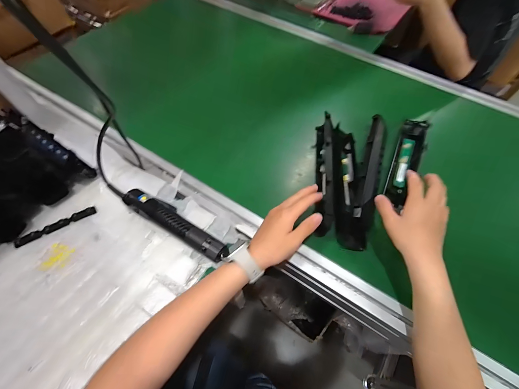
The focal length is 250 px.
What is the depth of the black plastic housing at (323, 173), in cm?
47.1
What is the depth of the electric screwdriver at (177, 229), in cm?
41.2
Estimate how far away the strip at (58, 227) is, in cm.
41.7
